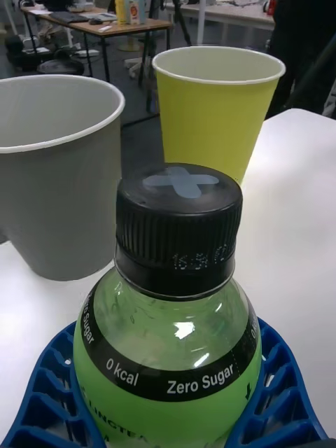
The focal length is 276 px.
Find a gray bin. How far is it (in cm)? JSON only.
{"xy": [53, 175], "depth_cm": 26.7}
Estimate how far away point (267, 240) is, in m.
0.471
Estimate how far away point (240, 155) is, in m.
0.473
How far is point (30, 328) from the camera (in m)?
0.355
